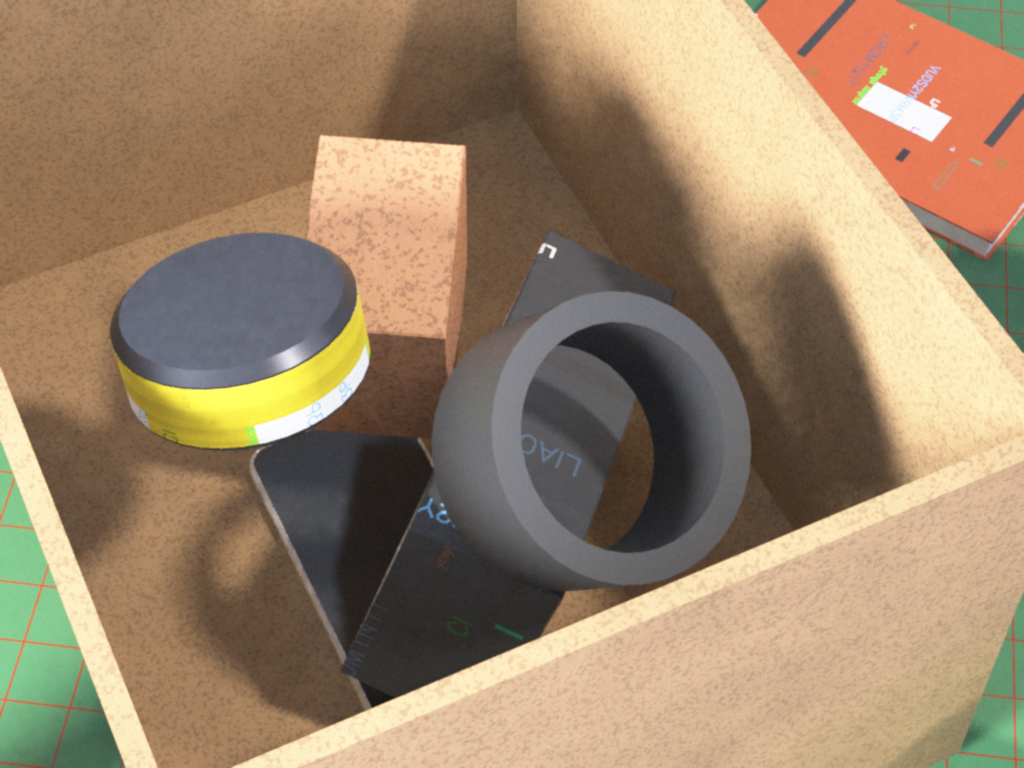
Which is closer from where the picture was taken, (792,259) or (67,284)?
(792,259)

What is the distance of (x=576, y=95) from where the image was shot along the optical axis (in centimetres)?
88.9

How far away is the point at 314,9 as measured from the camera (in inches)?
34.16

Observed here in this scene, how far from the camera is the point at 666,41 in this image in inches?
30.28

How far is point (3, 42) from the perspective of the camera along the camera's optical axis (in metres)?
0.806

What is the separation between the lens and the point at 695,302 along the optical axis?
842 millimetres

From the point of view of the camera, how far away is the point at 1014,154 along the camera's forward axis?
942 mm

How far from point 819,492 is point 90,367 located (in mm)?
334

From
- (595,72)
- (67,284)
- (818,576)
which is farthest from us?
(67,284)

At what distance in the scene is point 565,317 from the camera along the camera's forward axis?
0.632m

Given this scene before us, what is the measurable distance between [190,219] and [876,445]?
14.71 inches

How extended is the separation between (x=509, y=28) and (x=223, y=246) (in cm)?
29.4

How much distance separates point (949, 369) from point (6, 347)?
449mm

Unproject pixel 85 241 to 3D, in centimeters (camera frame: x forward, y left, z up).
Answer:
(91.4, 20.0, 6.7)

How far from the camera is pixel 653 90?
800mm

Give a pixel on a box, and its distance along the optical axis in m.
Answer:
(396, 270), 0.715 m

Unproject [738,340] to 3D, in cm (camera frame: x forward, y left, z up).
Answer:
(81.1, -9.4, 1.8)

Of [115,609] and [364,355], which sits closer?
[364,355]
